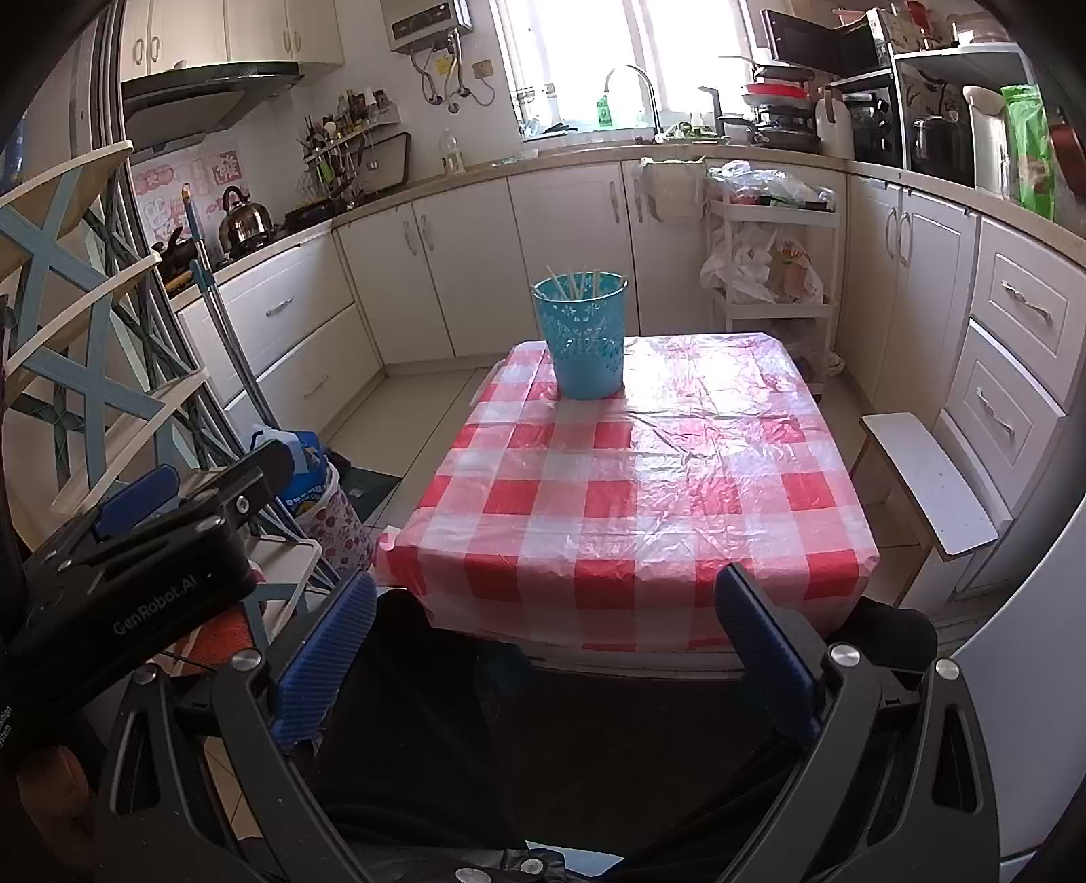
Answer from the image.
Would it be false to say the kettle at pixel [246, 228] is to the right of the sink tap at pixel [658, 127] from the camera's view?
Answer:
Yes
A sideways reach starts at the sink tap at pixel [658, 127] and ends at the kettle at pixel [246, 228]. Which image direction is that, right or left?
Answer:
Left
